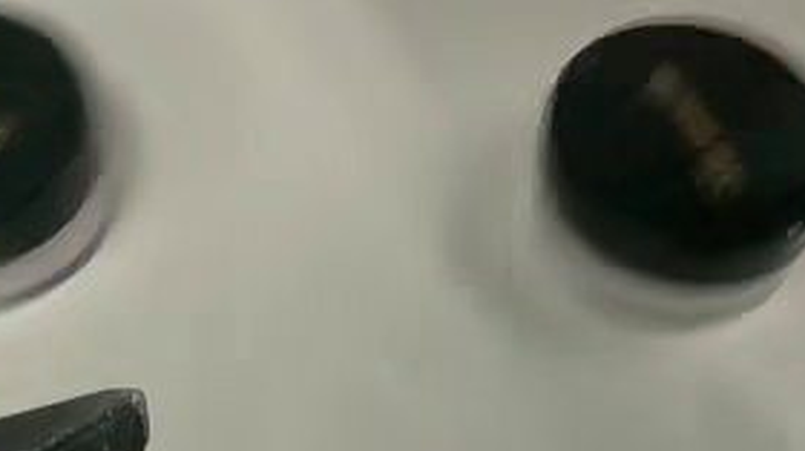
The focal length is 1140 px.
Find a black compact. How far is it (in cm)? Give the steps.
Position in the image: (691, 153)
Edge pixels: (647, 283), (730, 35)
Span in the image = √((730 - 647)² + (283 - 35)²) = 262 px
Physical span ≈ 4.3 cm
Distance = focal length · physical span / span in the image = 1140 · 4.3 / 262 = 18.7 cm
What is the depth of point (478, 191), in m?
0.202
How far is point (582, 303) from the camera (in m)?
0.191
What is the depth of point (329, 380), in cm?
18.5
